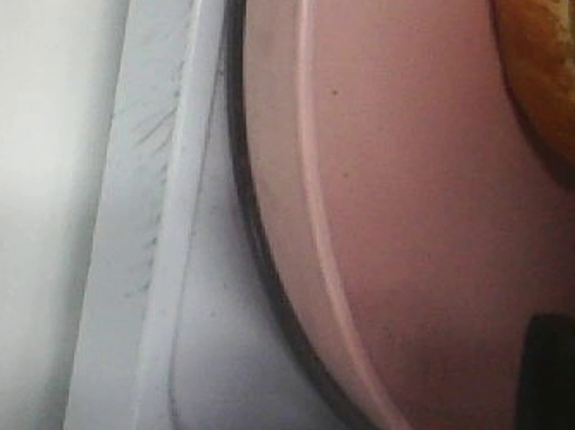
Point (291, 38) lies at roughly 14 centimetres from the camera.
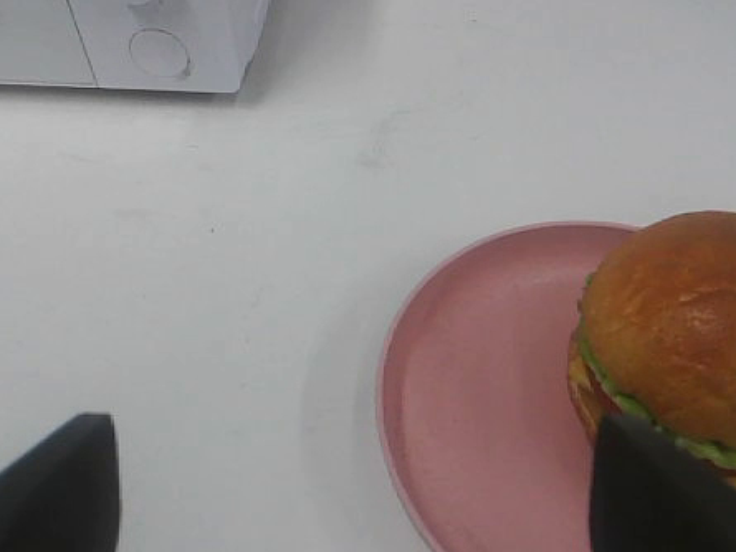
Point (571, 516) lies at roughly 35 centimetres from the camera.
